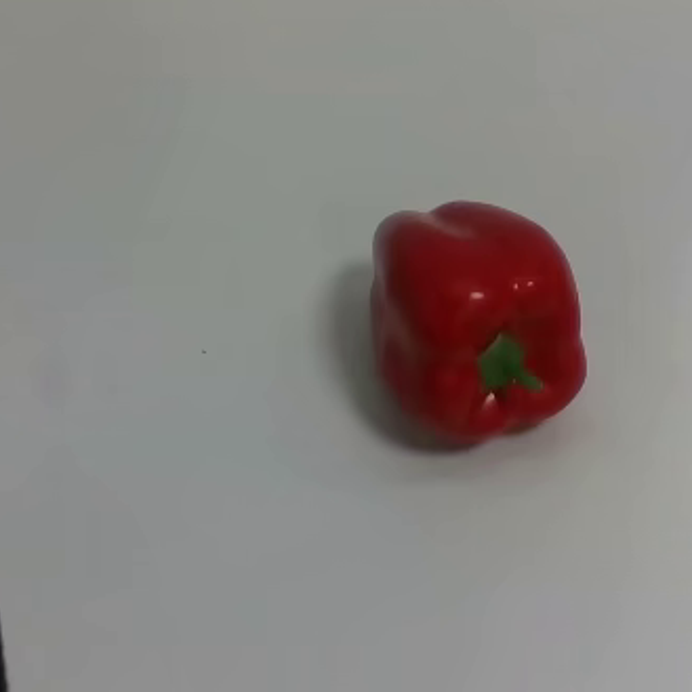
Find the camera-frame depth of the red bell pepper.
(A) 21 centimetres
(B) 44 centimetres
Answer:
(B) 44 centimetres
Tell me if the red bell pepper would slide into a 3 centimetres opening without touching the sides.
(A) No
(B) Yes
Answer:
(A) No
